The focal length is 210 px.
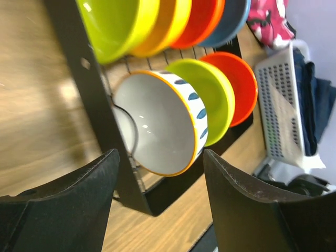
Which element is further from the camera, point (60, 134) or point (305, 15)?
point (305, 15)

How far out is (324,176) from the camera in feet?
2.35

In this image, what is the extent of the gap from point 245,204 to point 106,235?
0.22 m

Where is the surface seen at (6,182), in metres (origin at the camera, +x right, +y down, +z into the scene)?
(-0.141, 0.047, 0.176)

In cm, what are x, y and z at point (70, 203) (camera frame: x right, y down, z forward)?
(-3.8, 2.9, 7.8)

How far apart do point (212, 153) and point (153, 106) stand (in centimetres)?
9.7

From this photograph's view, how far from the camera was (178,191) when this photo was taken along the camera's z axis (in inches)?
9.06

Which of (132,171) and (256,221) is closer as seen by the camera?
(256,221)

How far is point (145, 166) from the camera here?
0.770ft

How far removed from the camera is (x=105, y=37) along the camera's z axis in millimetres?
189

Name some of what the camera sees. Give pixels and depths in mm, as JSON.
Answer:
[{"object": "lime bowl", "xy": [212, 100], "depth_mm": 243}, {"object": "white bowl", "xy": [158, 128], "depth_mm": 220}]

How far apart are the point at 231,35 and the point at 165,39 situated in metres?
0.14

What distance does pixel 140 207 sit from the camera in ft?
0.65

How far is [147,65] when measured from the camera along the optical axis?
0.30 metres

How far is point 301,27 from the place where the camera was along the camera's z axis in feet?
2.09

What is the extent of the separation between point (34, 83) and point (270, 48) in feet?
2.14

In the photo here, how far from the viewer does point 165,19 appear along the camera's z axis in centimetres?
18.6

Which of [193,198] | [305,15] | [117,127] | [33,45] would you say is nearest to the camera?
[117,127]
